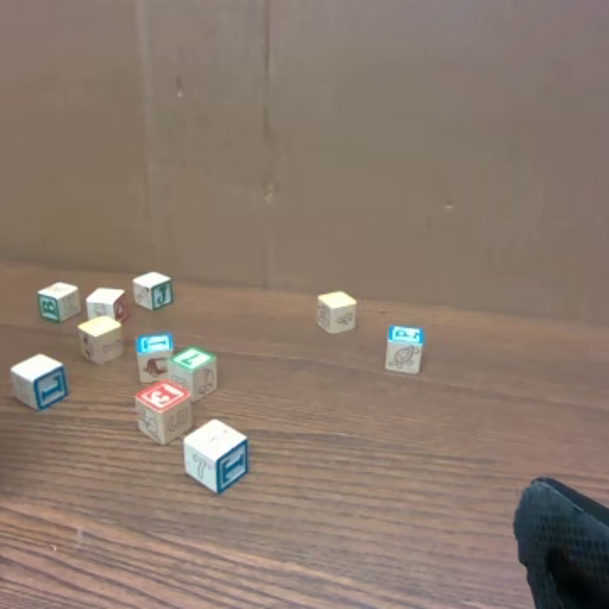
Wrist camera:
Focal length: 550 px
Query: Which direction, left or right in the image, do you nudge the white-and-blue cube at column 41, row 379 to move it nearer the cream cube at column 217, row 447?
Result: right
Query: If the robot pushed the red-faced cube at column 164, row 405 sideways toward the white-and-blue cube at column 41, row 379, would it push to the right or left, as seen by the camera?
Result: left
